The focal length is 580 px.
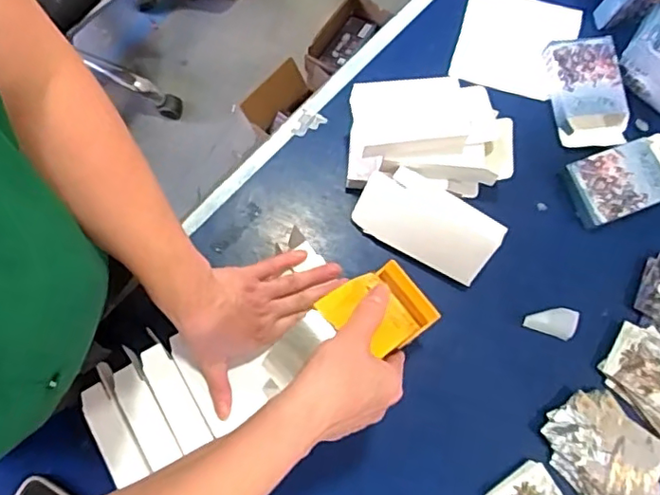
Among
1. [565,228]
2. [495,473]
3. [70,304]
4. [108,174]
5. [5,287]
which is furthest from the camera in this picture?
[565,228]

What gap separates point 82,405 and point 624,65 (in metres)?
0.711

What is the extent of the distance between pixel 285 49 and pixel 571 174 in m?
1.080

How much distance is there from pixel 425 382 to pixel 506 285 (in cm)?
14.4

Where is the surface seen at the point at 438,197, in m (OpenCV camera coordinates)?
(0.115, -0.053, 0.632)

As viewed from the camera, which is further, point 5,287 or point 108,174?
point 108,174

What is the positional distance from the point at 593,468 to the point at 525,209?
28.8 centimetres

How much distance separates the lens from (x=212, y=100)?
157.0 cm

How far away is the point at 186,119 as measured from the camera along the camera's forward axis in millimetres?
1567

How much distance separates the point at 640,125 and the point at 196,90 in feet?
3.747

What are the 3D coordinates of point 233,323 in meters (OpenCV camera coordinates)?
(-0.084, 0.066, 0.502)

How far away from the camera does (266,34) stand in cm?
160.0

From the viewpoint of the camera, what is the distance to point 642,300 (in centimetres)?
67.8

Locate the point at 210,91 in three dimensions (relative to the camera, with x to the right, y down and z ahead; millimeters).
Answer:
(-324, -424, 1572)

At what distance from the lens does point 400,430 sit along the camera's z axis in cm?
62.6

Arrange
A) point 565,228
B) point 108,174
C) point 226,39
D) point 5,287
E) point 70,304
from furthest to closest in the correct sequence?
1. point 226,39
2. point 565,228
3. point 108,174
4. point 70,304
5. point 5,287

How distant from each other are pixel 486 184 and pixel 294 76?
746 millimetres

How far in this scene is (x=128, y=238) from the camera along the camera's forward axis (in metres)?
0.404

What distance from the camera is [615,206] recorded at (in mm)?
683

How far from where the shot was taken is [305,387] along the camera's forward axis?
0.383 m

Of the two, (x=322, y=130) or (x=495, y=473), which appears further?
(x=322, y=130)

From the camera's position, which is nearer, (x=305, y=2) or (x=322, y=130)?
(x=322, y=130)

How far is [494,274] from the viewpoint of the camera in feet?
2.214
